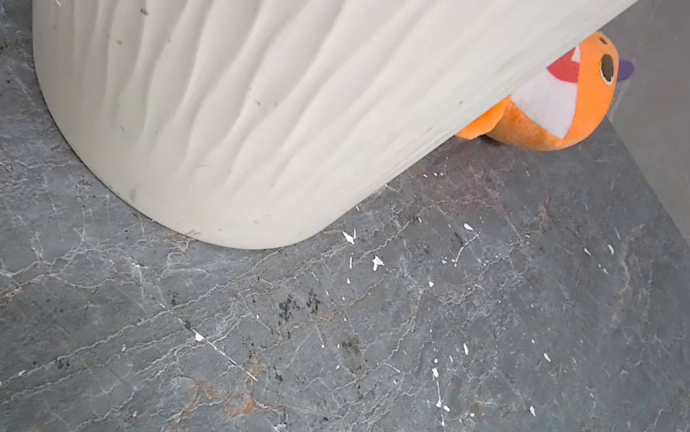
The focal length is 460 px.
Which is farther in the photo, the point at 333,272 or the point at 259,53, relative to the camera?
the point at 333,272

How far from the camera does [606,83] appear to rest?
0.426 metres

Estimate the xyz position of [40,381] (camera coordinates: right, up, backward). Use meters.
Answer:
(-0.122, -0.062, -0.158)

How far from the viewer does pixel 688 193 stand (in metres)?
0.702

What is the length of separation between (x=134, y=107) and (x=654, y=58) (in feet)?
2.391

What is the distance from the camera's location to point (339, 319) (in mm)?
271

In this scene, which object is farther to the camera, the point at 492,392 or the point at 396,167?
the point at 492,392

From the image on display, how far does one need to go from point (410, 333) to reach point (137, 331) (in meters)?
0.174

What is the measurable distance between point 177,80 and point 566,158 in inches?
19.53

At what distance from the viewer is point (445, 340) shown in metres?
0.318

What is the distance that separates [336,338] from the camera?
263 mm

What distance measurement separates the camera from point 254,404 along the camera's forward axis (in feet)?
0.700

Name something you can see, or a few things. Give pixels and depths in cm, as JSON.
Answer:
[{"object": "orange plush fish", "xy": [561, 104], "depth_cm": 41.4}]

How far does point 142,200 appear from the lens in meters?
0.211

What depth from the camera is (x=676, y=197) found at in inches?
28.03

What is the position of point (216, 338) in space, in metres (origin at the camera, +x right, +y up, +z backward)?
(-0.063, -0.057, -0.216)

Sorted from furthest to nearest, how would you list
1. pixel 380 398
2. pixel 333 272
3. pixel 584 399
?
1. pixel 584 399
2. pixel 333 272
3. pixel 380 398

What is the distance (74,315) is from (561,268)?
0.403 meters
